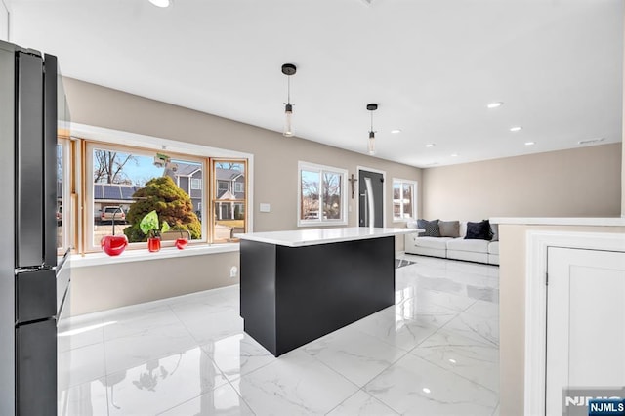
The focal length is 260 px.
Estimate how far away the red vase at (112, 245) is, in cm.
274.9
